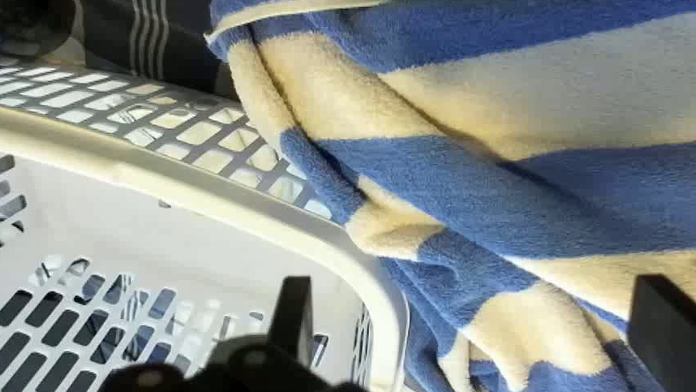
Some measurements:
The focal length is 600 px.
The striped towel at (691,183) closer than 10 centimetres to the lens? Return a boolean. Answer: False
